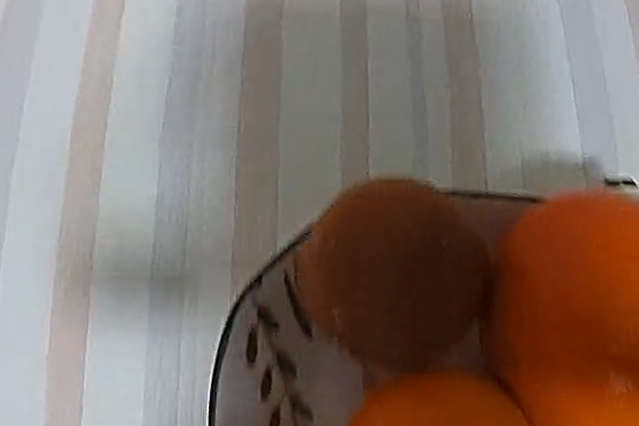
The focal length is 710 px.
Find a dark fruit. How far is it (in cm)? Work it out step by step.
Location: (397, 274)
Opposite edges: (373, 372), (416, 180)
Span in the image = √((416 - 373)² + (372 - 180)²) = 197 px
Real span ≈ 5.6 cm
Depth = focal length · real span / span in the image = 710 · 5.6 / 197 = 20.2 cm
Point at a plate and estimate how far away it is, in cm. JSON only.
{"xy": [264, 378], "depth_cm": 22.8}
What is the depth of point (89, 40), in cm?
26.6
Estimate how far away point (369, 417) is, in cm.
19.3
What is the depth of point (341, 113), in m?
0.268
